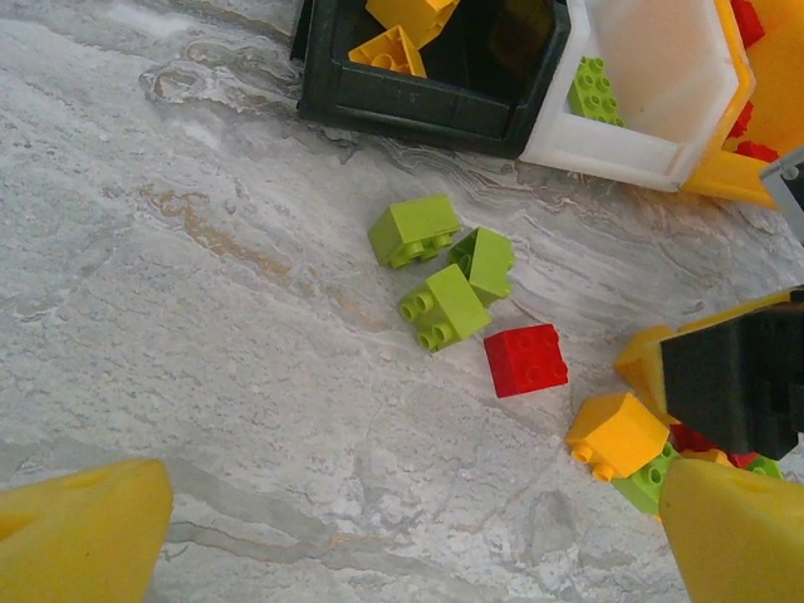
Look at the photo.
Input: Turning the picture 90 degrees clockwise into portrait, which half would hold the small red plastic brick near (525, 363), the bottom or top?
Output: Bottom.
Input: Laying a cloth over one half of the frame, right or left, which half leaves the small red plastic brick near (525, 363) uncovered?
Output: Left.
